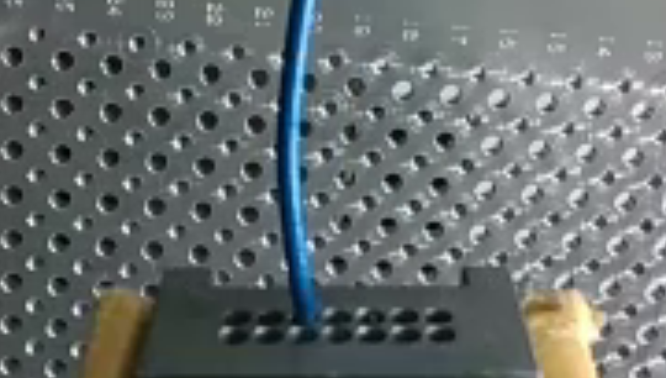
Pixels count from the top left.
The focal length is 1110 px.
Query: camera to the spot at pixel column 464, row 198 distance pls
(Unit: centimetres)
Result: The depth is 47.3 centimetres.
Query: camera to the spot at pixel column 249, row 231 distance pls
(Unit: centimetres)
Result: The depth is 47.7 centimetres.
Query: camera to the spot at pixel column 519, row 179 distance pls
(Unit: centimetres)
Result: The depth is 47.1 centimetres.
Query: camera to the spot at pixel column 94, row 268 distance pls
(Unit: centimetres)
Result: The depth is 48.1 centimetres.
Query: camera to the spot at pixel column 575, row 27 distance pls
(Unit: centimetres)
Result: The depth is 45.1 centimetres.
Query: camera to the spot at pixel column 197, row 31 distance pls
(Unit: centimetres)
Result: The depth is 44.8 centimetres.
